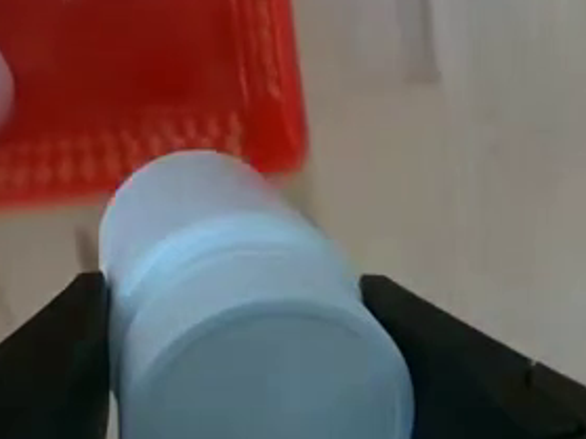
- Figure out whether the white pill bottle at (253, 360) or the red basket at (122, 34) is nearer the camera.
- The white pill bottle.
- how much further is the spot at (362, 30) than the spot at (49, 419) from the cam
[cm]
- By about 16 centimetres.
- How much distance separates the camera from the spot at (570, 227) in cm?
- That's 25 centimetres.
